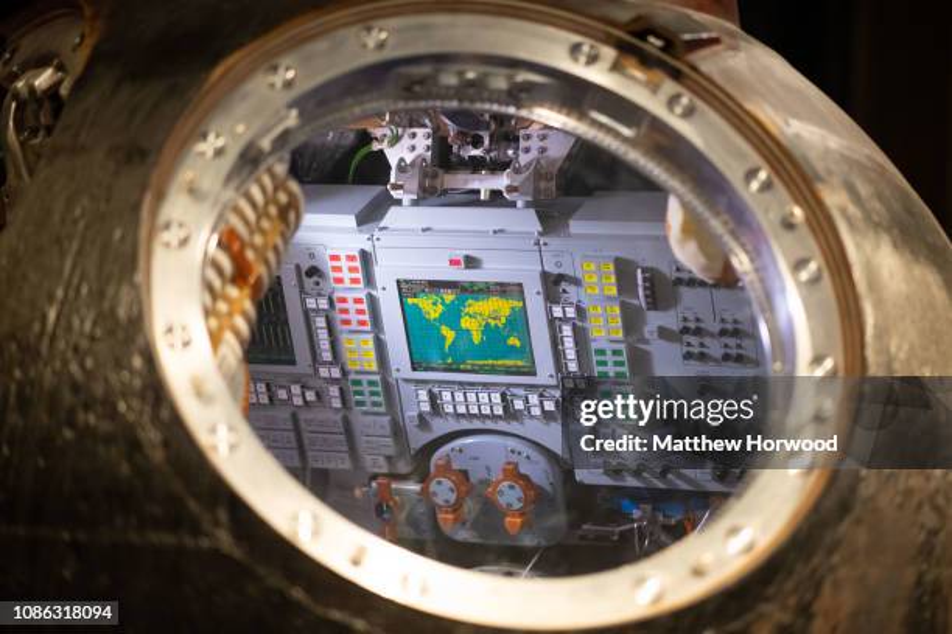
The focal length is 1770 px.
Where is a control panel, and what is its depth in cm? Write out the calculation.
Pixel: (483, 358)
Opposite edges: (254, 376), (753, 334)
Span in pixels = √((753 - 254)² + (376 - 334)²) = 501 px
Physical span ≈ 78.9 cm
Depth = focal length × physical span / span in pixels = 1770 × 78.9 / 501 = 278.7 cm
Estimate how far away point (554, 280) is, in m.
2.741
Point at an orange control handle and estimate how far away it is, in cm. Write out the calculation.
Pixel: (514, 498)
Opposite edges: (509, 462), (518, 533)
Span in pixels = √((518 - 509)² + (533 - 462)²) = 72 px
Physical span ≈ 11.4 cm
Depth = focal length × physical span / span in pixels = 1770 × 11.4 / 72 = 280.2 cm
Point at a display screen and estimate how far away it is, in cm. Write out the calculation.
Pixel: (467, 327)
Opposite edges: (400, 305), (531, 344)
Span in pixels = √((531 - 400)² + (344 - 305)²) = 137 px
Physical span ≈ 21.5 cm
Depth = focal length × physical span / span in pixels = 1770 × 21.5 / 137 = 277.8 cm
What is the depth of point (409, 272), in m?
2.777
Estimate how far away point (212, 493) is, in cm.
164.5
